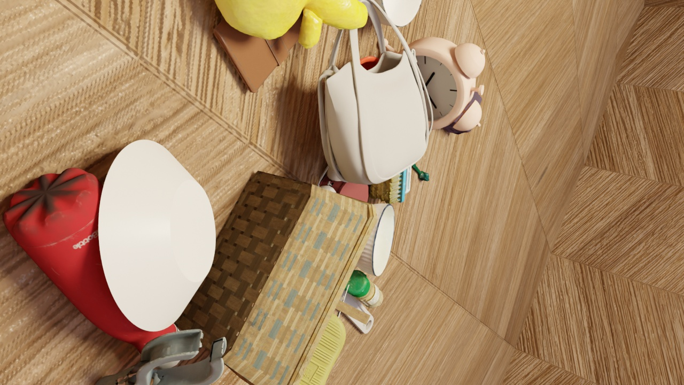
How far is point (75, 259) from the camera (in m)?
0.414
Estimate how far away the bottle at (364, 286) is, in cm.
83.9
